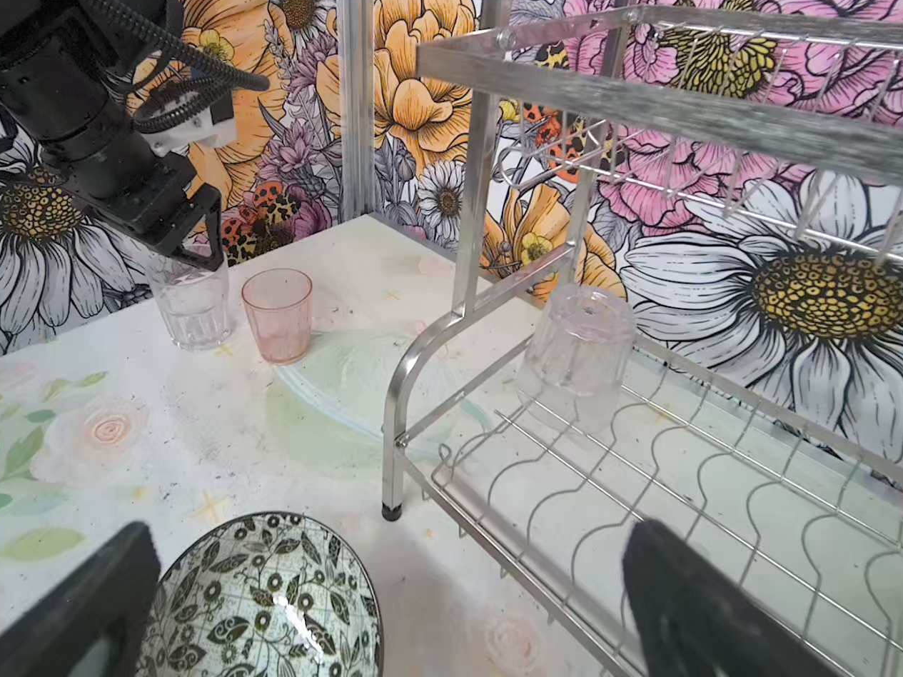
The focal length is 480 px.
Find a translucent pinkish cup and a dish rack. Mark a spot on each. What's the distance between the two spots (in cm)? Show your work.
Translucent pinkish cup: pixel (268, 286), depth ≈ 53.9 cm
Dish rack: pixel (872, 565), depth ≈ 36.3 cm
Offset in the image plane ≈ 53.9 cm
Depth offset = 53.9 - 36.3 = 17.6 cm
Distance = √(offset in the image plane² + depth offset²) = √(53.9² + 17.6²) = 56.7 cm
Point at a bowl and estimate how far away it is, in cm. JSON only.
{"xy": [263, 603], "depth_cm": 27.7}
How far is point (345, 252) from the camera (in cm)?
72.5
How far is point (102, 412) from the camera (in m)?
0.47
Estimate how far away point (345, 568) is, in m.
0.26
